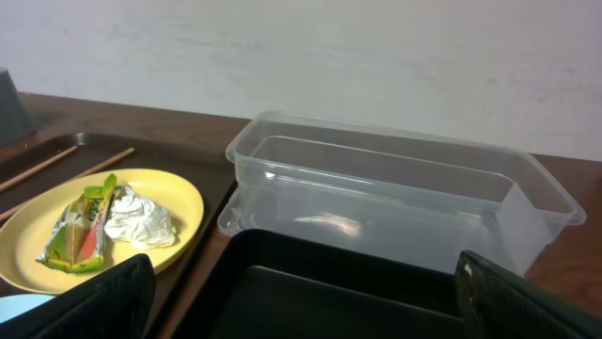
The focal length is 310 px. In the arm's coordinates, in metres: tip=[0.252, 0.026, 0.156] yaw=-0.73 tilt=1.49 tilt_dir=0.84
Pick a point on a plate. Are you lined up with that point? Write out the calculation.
Plate: pixel (25, 232)
Where the gripper would land if lowered straight down: below the picture
Gap right in the picture ≈ -0.266 m
Gap up in the picture ≈ 0.163 m
Picture right, in the arm's axes = (cos(yaw), sin(yaw)) = (cos(-0.73), sin(-0.73)) = (0.745, -0.667)
Picture up, in the arm's axes = (-sin(yaw), cos(yaw)) = (0.667, 0.745)
Move = gap right × picture right + gap up × picture up = -0.266 × (0.745, -0.667) + 0.163 × (0.667, 0.745) = (-0.089, 0.299) m
Goal = tip + move = (0.252, 0.026) + (-0.089, 0.299) = (0.163, 0.325) m
Distance to move = √((-0.089)² + 0.299²) = 0.312 m
Lined up (within 0.02 m)? 0.312 ≥ 0.02, so no
